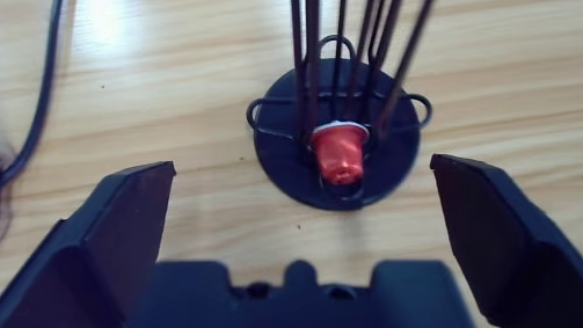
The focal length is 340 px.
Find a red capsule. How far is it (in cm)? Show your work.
Location: (336, 151)
Edges: (339, 121), (339, 186)
Size in the image = 186 - 121 = 65 px
Physical size ≈ 3.6 cm
Distance = focal length * physical size / size in the image = 340 * 3.6 / 65 = 18.8 cm
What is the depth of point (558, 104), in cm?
23.8
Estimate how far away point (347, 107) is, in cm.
21.9
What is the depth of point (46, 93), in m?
0.245
